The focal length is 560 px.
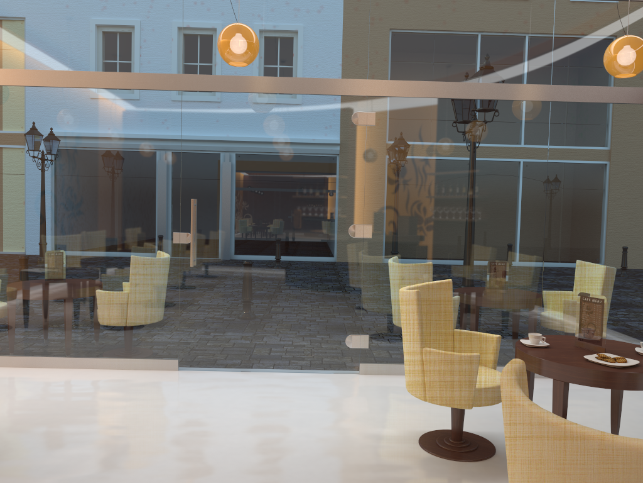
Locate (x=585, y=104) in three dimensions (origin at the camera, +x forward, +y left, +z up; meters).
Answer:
(4.98, -2.36, 1.22)

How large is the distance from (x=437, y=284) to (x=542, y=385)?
5.94 ft

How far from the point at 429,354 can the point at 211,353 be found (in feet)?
8.00

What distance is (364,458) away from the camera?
131 inches

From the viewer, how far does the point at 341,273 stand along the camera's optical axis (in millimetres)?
5019

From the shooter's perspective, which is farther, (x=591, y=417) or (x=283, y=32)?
(x=283, y=32)

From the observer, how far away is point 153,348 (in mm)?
5025

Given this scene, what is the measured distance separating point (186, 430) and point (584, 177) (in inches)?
156

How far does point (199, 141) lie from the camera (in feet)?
16.2

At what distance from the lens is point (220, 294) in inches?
197

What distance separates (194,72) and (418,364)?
3.21m

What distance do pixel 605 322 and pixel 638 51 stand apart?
198cm

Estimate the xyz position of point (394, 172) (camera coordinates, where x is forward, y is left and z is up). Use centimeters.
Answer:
(498, -65, 61)

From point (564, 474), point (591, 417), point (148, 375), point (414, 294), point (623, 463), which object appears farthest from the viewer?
point (148, 375)

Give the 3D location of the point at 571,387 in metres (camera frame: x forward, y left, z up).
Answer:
(4.85, -2.18, -1.26)

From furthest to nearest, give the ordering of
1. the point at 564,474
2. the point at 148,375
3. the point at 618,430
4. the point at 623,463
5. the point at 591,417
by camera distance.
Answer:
the point at 148,375
the point at 591,417
the point at 618,430
the point at 564,474
the point at 623,463

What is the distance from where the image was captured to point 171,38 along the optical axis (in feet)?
16.0

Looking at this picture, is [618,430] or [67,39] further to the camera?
[67,39]

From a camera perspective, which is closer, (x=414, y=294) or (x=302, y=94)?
(x=414, y=294)

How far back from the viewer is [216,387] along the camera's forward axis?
458 centimetres

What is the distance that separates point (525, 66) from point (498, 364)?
8.79 ft

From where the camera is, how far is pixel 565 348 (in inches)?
132

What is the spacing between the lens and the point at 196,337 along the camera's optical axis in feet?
16.5
